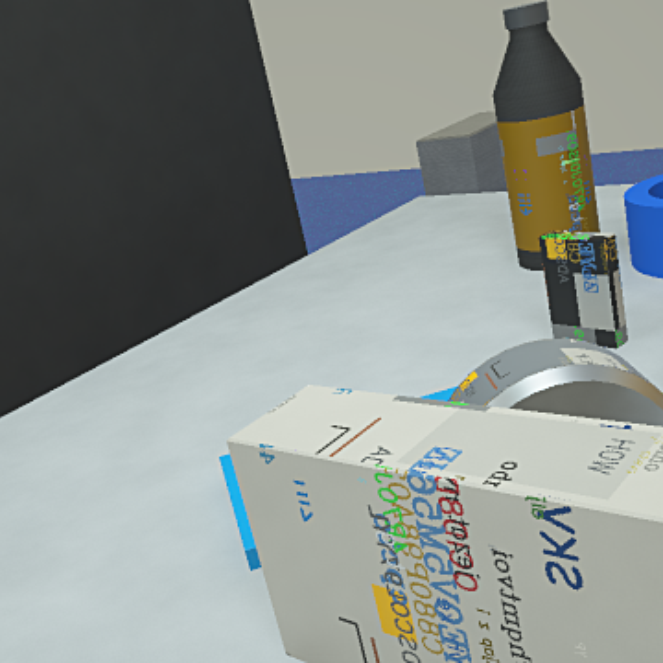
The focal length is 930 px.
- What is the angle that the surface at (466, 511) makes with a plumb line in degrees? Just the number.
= 0
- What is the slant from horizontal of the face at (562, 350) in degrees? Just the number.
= 11
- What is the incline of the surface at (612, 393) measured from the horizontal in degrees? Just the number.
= 89
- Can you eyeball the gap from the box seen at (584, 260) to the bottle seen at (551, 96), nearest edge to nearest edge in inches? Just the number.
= 4.9
